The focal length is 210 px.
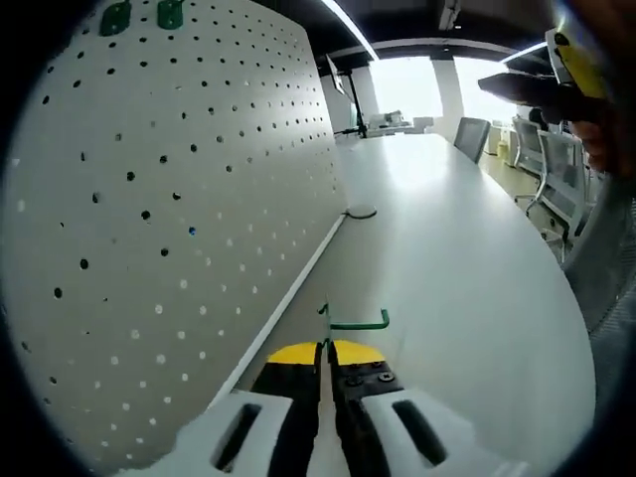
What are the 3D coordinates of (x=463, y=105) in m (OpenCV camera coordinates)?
(3.565, -3.453, 3.534)

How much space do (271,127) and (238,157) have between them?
60mm

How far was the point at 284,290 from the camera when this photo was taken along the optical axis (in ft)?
0.740

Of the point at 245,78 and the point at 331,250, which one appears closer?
the point at 245,78

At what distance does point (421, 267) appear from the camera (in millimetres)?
223

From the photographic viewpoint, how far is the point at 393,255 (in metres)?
0.257

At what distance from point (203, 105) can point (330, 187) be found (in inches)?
9.35

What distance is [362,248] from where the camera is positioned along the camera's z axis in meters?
0.286

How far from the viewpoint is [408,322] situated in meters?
0.169

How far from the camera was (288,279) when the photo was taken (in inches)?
9.15

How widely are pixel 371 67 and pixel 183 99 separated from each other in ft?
20.075

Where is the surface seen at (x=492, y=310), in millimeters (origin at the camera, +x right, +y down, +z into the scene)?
(162, 64, 144)

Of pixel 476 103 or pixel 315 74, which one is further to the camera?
pixel 476 103

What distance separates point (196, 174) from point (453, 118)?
591.6cm

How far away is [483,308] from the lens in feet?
0.492

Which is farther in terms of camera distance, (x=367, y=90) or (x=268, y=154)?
(x=367, y=90)

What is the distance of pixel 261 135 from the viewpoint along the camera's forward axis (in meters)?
0.178
